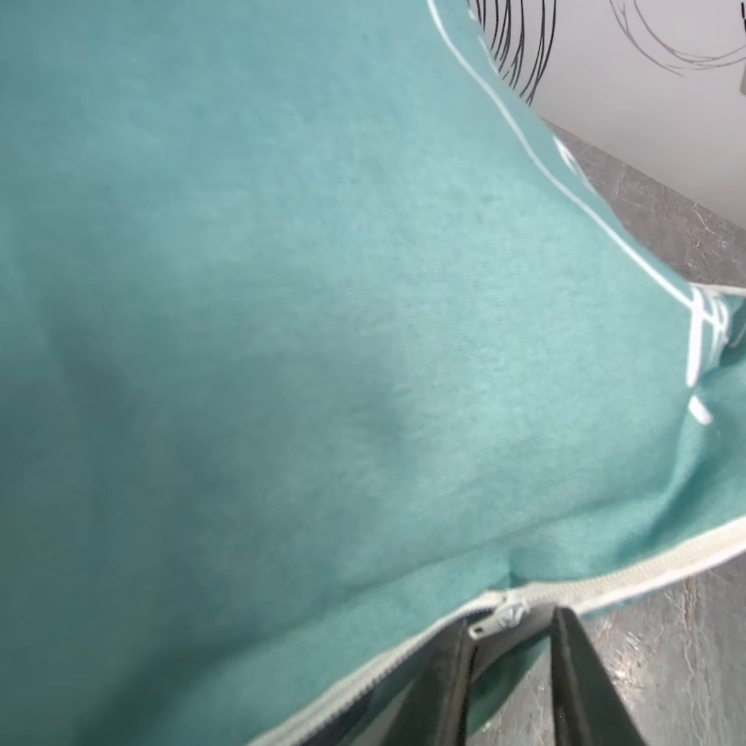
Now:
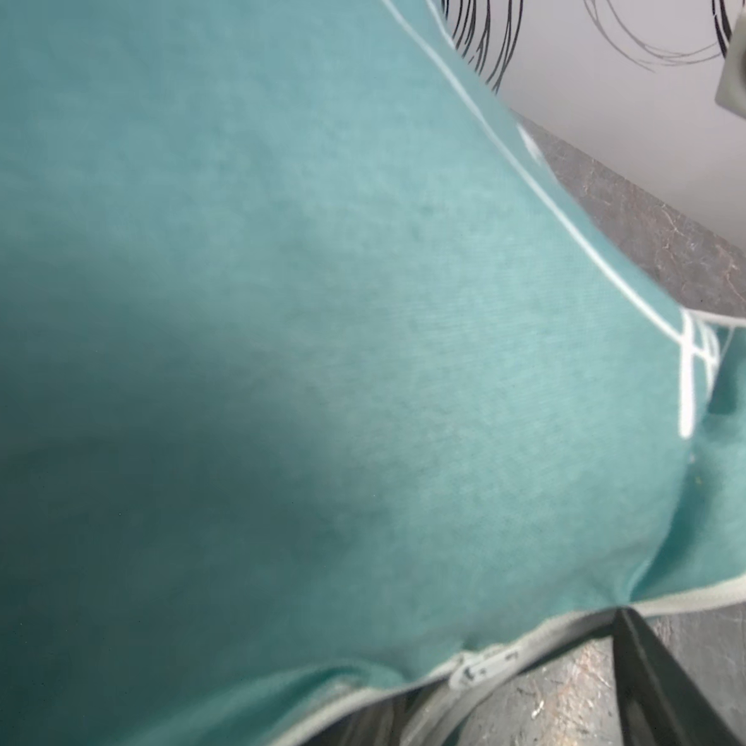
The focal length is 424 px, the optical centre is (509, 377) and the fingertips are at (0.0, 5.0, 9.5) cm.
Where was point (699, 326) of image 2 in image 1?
[709, 297]
